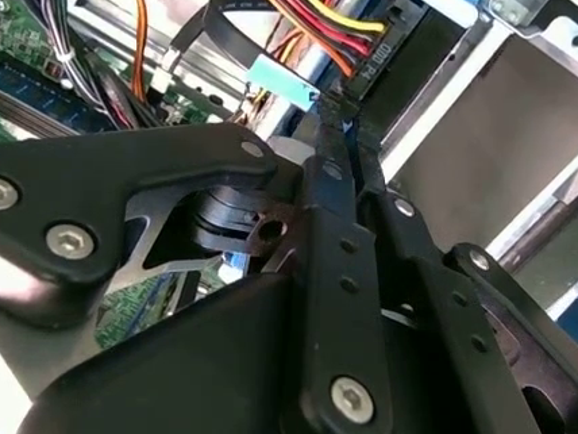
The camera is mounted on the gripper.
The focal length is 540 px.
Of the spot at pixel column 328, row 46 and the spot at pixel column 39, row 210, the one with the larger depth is the spot at pixel column 328, row 46.
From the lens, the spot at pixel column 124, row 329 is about 401 millimeters away.
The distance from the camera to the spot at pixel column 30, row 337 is 70 millimeters.
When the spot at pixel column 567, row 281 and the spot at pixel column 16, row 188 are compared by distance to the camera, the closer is the spot at pixel column 16, row 188.
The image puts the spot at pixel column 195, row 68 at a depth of 307 millimeters.
